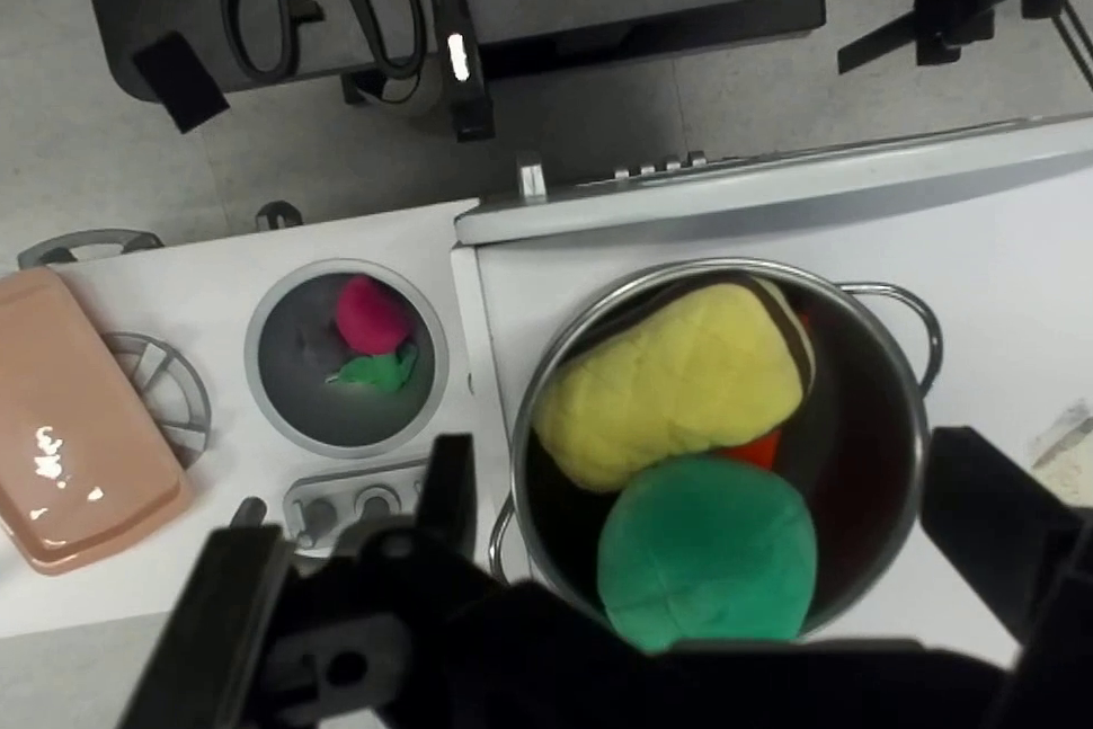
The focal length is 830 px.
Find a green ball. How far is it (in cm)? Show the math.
Position in the image: (708, 536)
Endpoints: (597, 560), (815, 541)
Apparent size = sqrt((815 - 597)**2 + (560 - 541)**2) = 219 px
Actual size ~ 6.0 cm
Distance from the camera = focal length * actual size / apparent size = 830 * 6.0 / 219 = 22.7 cm
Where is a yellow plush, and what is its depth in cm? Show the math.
Position in the image: (693, 382)
Endpoints: (535, 430), (805, 330)
Apparent size = sqrt((805 - 535)**2 + (430 - 330)**2) = 288 px
Actual size ~ 8.4 cm
Distance from the camera = focal length * actual size / apparent size = 830 * 8.4 / 288 = 24.2 cm
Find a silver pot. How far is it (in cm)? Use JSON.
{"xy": [853, 438], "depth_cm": 26.6}
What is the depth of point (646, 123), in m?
1.051
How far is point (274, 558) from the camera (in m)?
0.110
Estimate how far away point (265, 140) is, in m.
1.052
